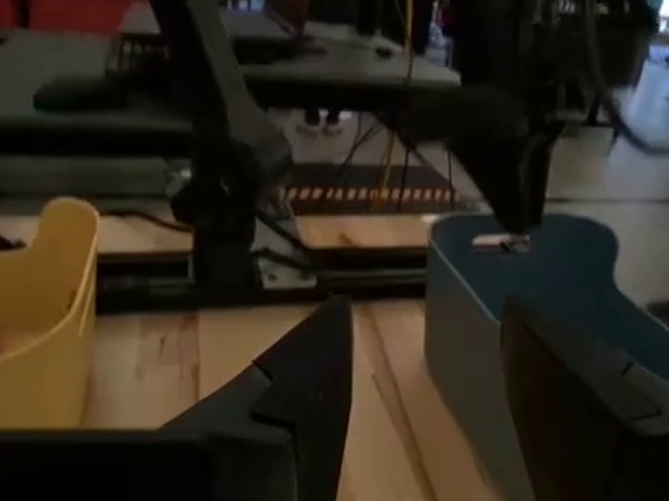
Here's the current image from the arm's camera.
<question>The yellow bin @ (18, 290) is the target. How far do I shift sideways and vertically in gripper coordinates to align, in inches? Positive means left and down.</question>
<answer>+10.7, +5.1</answer>
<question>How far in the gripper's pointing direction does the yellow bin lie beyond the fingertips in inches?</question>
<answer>10.2</answer>
